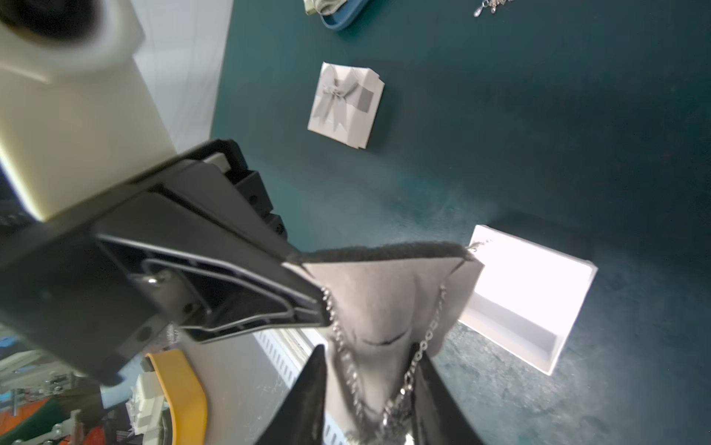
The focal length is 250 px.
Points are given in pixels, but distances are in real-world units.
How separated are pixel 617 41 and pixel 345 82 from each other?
21.3cm

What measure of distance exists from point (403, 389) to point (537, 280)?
0.515 ft

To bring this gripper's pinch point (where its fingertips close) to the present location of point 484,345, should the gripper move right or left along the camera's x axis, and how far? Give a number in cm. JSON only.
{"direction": "right", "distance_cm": 10.1}

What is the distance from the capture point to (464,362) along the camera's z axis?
21.7 cm

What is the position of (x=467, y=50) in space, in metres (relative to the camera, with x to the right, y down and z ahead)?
(0.094, -0.140, 0.225)

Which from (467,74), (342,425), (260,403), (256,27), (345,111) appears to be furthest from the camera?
(256,27)

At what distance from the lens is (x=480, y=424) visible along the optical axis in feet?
0.683

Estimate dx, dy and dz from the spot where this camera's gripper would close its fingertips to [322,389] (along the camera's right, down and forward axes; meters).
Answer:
(-0.014, 0.003, -0.012)

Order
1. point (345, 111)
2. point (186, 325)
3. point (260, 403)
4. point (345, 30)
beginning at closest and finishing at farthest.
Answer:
point (186, 325) → point (345, 111) → point (345, 30) → point (260, 403)

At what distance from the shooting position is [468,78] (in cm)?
22.3

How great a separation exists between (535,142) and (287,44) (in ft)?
1.271

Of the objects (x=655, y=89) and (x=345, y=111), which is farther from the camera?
(x=345, y=111)

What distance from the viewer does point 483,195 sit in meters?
0.213

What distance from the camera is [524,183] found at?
19.4cm

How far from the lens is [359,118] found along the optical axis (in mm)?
266

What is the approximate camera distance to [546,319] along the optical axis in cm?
18.0

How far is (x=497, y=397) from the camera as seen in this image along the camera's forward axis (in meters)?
0.201

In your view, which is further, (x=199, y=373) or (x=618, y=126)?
(x=199, y=373)

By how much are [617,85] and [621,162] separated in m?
0.048

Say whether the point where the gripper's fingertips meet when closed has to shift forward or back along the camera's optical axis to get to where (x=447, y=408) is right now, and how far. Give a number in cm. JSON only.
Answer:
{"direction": "back", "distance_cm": 3.6}

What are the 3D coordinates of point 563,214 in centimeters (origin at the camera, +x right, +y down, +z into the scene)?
(14.4, -0.2, 17.9)

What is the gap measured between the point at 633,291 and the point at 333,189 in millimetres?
278

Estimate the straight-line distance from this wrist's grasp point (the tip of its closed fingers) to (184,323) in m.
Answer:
0.083

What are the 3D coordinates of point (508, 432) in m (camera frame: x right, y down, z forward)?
(0.114, 0.157, 0.195)

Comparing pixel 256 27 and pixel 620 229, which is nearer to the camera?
pixel 620 229

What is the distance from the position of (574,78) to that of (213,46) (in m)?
0.651

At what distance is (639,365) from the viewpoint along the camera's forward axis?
15.4cm
